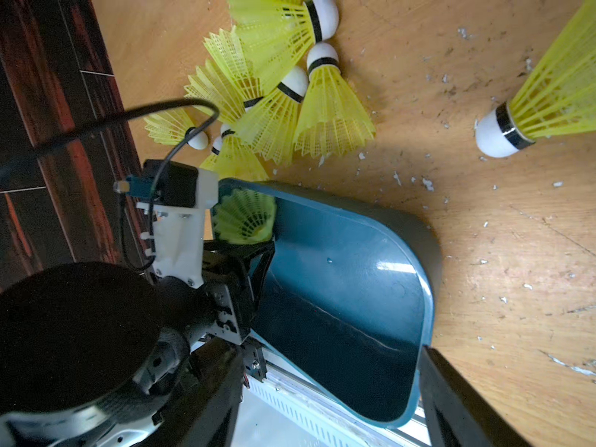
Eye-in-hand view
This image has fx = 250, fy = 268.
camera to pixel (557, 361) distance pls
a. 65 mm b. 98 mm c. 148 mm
c.
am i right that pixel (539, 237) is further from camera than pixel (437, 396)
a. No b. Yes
b.
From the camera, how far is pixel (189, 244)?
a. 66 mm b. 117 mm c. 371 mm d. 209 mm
d.
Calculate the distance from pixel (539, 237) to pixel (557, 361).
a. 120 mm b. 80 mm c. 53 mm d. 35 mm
b.
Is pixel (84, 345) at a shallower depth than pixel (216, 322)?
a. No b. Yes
b.
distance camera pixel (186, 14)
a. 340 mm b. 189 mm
a.
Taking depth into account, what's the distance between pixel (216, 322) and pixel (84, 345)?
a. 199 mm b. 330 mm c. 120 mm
c.
